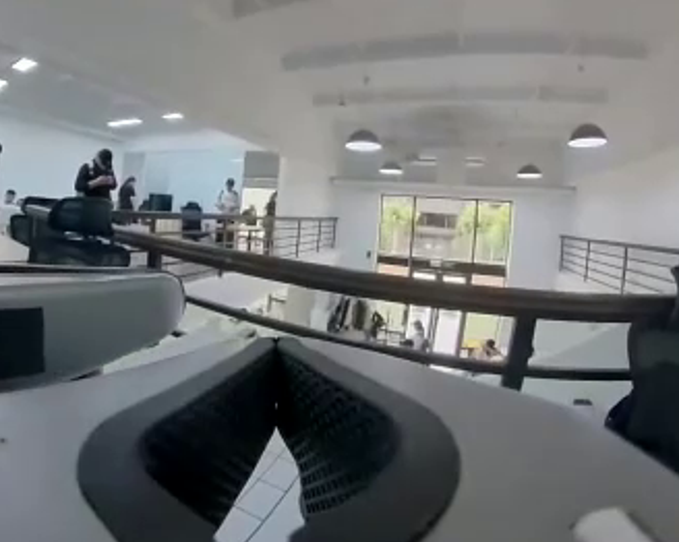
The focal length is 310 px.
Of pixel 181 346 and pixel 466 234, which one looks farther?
pixel 466 234

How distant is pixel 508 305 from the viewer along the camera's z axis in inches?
33.91

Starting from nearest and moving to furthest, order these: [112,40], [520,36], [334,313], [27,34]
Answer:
[27,34]
[112,40]
[520,36]
[334,313]

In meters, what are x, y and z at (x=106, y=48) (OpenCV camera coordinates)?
(-1.956, -1.797, 1.721)

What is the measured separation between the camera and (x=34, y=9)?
3.395 feet

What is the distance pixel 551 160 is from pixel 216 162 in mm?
6608

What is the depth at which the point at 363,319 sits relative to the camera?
8.248 m

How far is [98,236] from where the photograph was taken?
115.3cm

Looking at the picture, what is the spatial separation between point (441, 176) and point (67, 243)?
6.447 meters

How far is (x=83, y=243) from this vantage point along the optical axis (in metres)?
1.130

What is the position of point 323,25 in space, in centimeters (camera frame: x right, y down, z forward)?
(-8.7, -314.8, 326.6)

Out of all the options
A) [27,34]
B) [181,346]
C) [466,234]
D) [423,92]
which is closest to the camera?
[181,346]

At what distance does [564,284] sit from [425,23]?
574.7cm

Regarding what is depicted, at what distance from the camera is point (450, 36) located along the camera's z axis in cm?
343.4

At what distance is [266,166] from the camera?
5.319 metres

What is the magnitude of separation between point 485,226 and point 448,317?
2.387 meters

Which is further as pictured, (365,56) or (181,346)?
(365,56)

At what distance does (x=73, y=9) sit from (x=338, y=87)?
4.509m

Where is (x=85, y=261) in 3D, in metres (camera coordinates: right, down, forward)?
(-1.085, 0.022, 1.111)

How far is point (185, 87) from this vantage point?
2691mm

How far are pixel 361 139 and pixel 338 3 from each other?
1.775 meters

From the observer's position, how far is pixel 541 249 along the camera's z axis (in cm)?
621.9

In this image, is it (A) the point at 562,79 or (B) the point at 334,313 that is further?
(B) the point at 334,313
